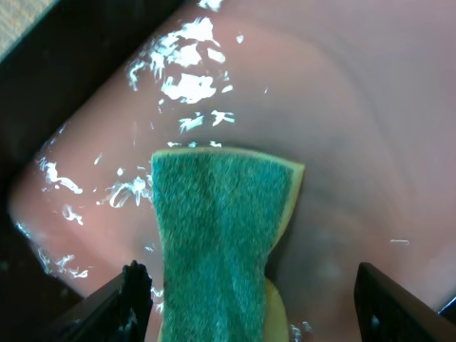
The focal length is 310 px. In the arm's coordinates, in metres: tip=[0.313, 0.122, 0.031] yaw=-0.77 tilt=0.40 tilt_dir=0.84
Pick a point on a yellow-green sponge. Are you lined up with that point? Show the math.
Yellow-green sponge: pixel (226, 189)
Spot straight below the gripper: (251, 257)
Error right in the picture: about -0.011 m
Error up in the picture: about 0.026 m
Picture right, in the arm's axes = (cos(yaw), sin(yaw)) = (cos(-0.77), sin(-0.77)) = (0.718, -0.696)
Picture up, in the arm's axes = (-sin(yaw), cos(yaw)) = (0.696, 0.718)
Move = error right * picture right + error up * picture up = -0.011 * (0.718, -0.696) + 0.026 * (0.696, 0.718) = (0.010, 0.026) m
Target = tip + move = (0.313, 0.122) + (0.010, 0.026) = (0.323, 0.148) m
Distance to move = sqrt(0.010^2 + 0.026^2) = 0.028 m
Lined up (within 0.02 m)? 0.028 >= 0.02, so no
